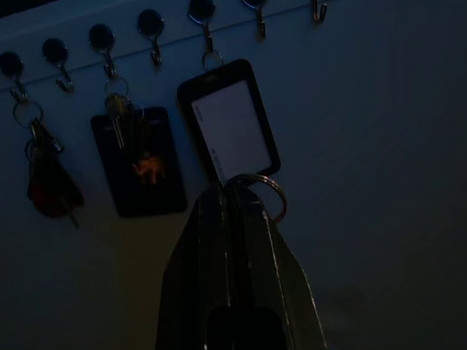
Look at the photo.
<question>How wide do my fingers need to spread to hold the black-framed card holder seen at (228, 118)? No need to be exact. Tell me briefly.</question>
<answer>6 centimeters wide.</answer>
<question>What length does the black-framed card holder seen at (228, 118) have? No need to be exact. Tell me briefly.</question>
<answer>Probably 8 centimeters.</answer>
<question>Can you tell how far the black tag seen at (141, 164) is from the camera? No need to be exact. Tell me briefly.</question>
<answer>27 centimeters.</answer>
